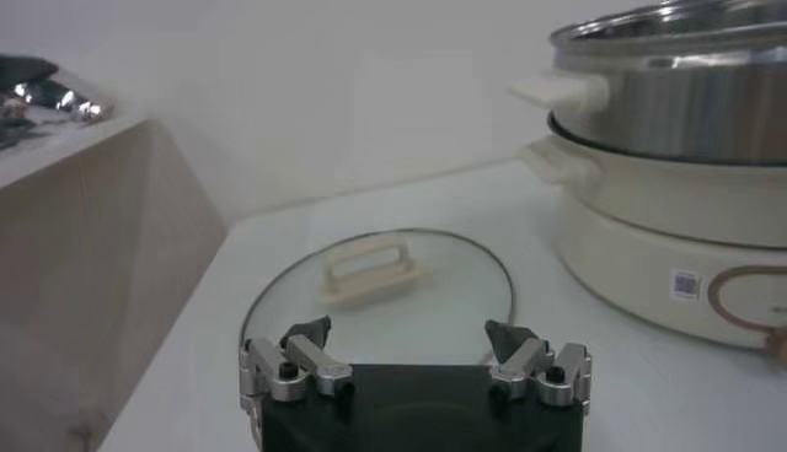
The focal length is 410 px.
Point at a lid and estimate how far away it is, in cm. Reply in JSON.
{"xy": [408, 286], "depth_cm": 43.6}
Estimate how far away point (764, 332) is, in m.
0.27
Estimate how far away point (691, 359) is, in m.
0.30
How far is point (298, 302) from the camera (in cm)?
44.4
